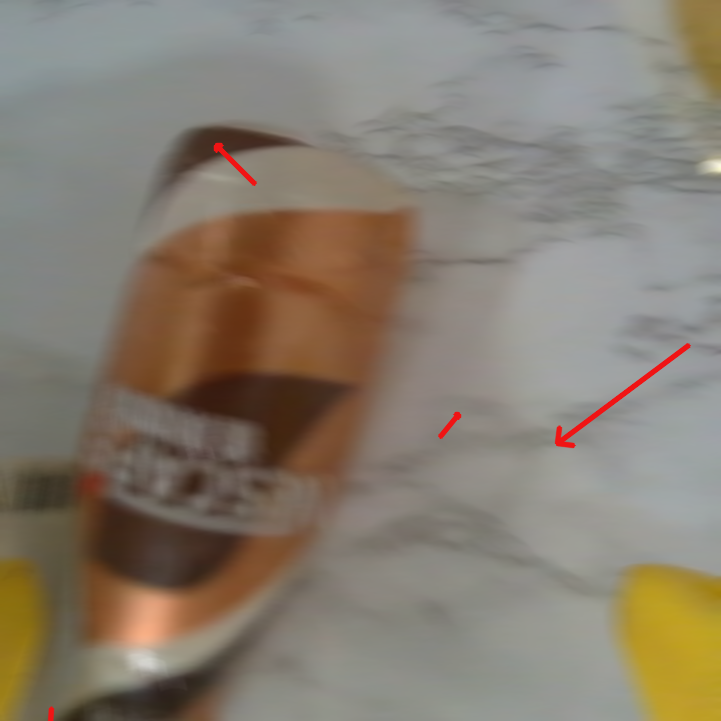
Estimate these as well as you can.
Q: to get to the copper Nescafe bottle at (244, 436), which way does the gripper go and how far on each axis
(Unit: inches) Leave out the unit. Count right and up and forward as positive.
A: (-0.6, +0.5, +1.0)
